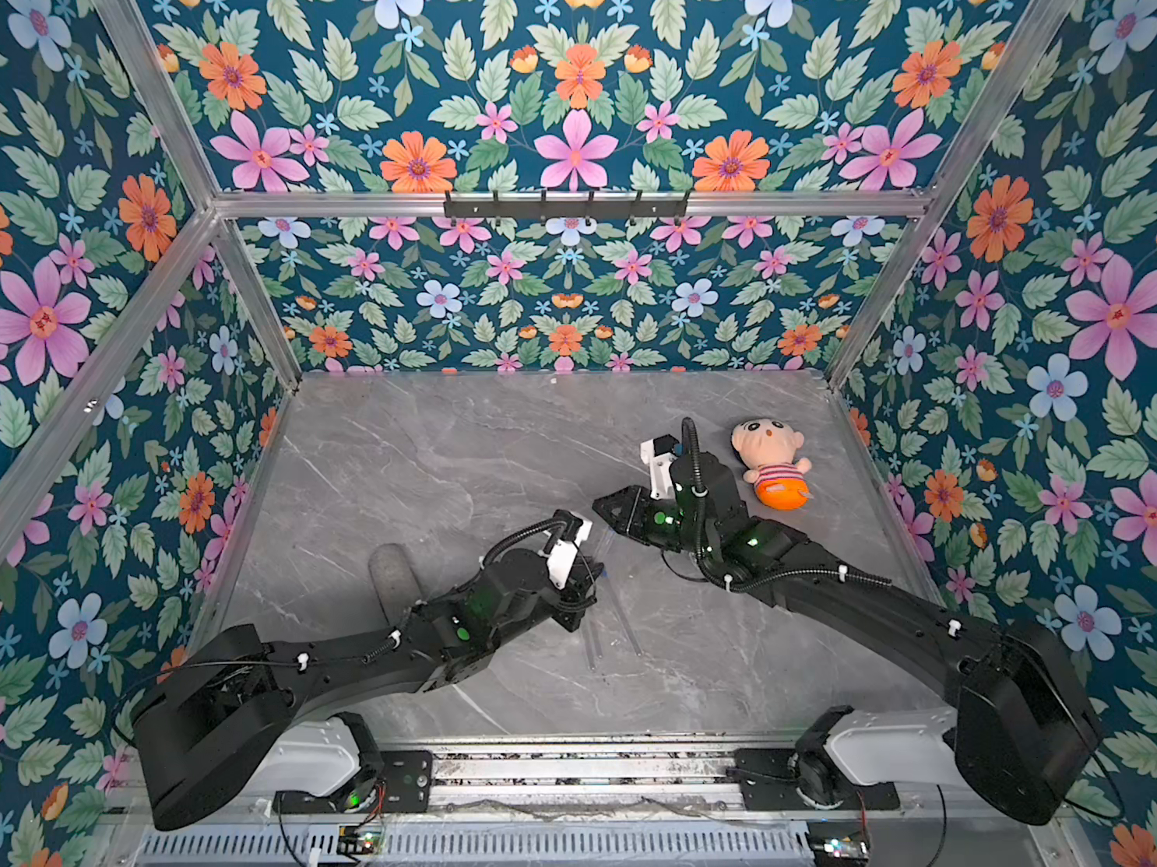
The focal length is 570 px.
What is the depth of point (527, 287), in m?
1.10
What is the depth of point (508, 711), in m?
0.81
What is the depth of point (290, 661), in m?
0.47
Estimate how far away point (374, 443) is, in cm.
112.1
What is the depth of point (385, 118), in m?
0.86
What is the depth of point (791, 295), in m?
1.11
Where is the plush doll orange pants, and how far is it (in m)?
(778, 493), 0.975 m
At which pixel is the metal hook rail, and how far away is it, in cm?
(454, 211), 93.7 cm
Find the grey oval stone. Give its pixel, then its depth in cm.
(393, 576), 91.0 cm
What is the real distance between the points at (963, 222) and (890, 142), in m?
0.18
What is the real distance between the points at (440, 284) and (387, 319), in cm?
14.2
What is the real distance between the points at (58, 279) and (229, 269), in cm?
36.9
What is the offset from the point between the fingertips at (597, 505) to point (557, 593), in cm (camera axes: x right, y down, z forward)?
-6.3, 9.2, -11.8
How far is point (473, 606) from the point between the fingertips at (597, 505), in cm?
25.6
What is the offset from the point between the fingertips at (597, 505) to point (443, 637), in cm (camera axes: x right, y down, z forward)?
-18.6, 10.9, -21.8
